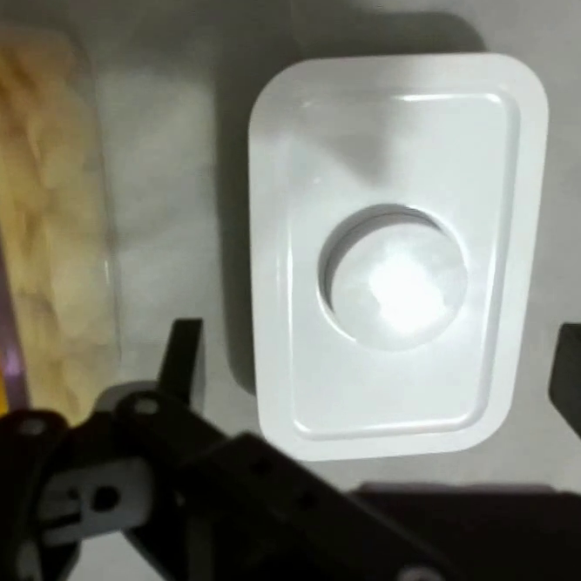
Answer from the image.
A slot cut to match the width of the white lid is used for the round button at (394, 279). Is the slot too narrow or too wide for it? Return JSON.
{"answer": "too wide"}
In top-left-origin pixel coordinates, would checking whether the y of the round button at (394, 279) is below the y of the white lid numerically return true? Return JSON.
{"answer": "no"}
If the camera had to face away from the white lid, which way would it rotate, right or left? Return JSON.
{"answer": "left"}
